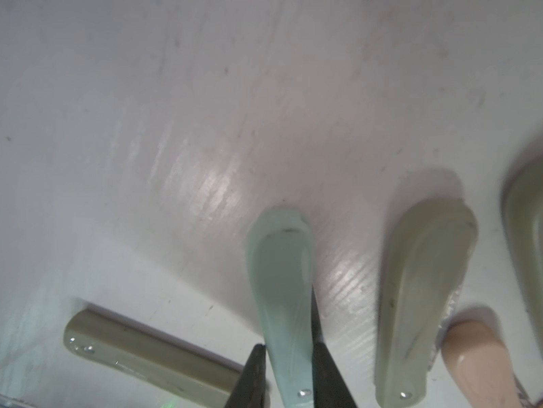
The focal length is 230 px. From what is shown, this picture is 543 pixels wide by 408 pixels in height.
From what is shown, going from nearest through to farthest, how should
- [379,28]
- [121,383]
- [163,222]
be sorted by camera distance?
[379,28], [163,222], [121,383]

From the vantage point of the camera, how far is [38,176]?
7.5 cm

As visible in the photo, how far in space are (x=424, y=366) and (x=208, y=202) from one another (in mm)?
105

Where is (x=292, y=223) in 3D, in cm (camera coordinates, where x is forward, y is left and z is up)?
(7.2, -0.7, -0.6)

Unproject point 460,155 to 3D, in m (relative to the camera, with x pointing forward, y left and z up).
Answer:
(0.064, -0.053, 0.013)

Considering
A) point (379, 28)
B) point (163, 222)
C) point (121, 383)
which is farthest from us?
point (121, 383)

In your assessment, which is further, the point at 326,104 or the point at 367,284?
the point at 367,284

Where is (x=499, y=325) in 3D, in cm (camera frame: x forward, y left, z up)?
(8.9, -9.2, -4.6)

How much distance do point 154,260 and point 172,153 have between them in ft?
0.13

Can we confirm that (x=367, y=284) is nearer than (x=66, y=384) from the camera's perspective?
Yes

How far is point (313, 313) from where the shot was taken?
8.8 cm

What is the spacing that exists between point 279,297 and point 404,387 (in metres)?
0.07

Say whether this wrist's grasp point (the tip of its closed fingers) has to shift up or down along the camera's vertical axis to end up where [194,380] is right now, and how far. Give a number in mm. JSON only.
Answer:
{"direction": "down", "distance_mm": 19}

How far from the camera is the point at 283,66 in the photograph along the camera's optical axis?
59mm

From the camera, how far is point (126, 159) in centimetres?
7.1

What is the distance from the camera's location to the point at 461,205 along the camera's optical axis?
6.7 cm

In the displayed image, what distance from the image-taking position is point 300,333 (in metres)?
0.08

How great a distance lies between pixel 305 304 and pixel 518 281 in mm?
76

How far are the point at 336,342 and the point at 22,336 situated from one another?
15.2 centimetres

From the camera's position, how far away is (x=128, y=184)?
0.244 ft

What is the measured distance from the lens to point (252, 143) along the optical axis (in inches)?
2.63

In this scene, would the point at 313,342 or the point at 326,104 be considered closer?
the point at 326,104

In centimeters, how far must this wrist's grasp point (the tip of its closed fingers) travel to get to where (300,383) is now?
1.7

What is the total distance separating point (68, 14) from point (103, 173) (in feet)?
0.12

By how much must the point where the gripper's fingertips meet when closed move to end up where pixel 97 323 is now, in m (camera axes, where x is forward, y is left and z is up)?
(0.003, 0.076, 0.007)

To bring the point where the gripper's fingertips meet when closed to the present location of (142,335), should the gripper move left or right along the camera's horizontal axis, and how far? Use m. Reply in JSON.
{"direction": "left", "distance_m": 0.059}

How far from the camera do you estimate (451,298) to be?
0.247 ft
